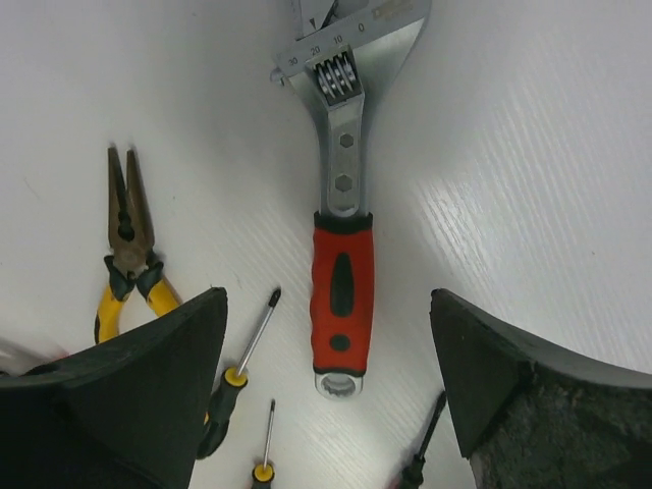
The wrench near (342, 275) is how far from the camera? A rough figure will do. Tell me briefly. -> Approximately 21 centimetres.
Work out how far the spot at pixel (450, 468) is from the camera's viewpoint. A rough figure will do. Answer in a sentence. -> It's 30 centimetres away.
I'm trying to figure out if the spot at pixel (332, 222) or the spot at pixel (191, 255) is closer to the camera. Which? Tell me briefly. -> Going with the spot at pixel (332, 222).
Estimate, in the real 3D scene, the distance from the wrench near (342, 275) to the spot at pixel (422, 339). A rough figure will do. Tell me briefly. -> Approximately 7 centimetres.
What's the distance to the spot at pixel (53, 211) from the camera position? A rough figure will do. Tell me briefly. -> Approximately 23 centimetres.
